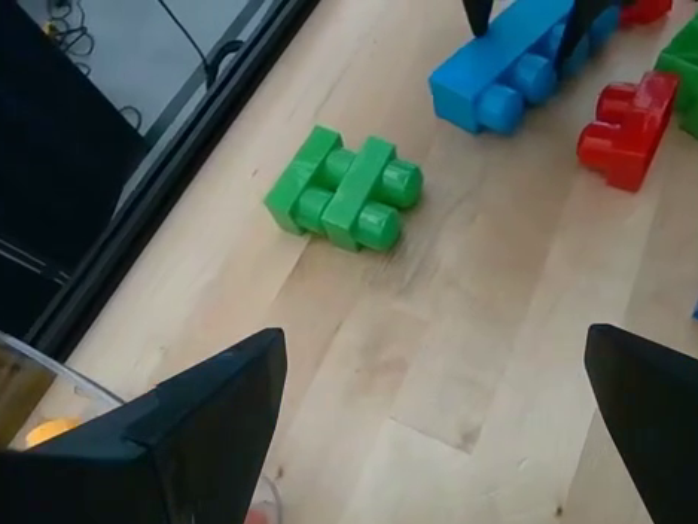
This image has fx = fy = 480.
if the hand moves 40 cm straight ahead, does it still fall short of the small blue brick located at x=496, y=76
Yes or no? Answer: no
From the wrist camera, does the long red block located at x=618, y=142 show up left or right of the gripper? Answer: For the long red block located at x=618, y=142, it's right.
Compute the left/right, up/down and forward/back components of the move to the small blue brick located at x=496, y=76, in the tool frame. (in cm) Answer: In the end effector's own frame, reaching the small blue brick located at x=496, y=76 takes a move of 5.4 cm to the right, 6.8 cm up and 21.6 cm forward.
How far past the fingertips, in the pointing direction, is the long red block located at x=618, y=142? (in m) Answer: 0.179 m more.
